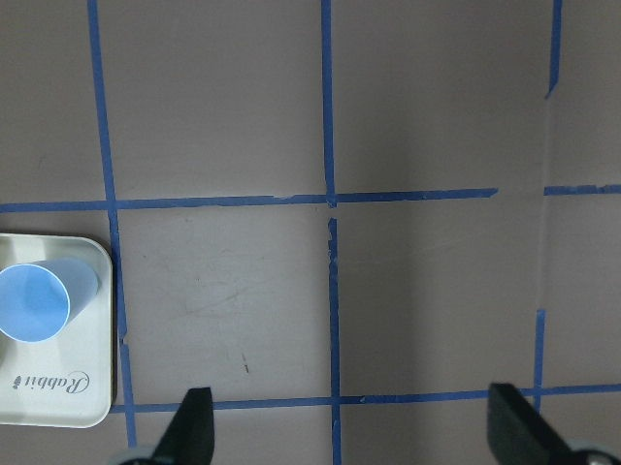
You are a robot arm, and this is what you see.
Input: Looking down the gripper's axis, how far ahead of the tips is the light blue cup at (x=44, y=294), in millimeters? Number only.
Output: 323
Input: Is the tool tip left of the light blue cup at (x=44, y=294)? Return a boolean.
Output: False
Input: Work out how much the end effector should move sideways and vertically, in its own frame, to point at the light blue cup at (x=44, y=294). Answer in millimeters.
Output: left by 308 / down by 46
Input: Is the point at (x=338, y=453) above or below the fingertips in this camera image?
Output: Below
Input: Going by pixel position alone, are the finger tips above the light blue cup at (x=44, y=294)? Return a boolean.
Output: False
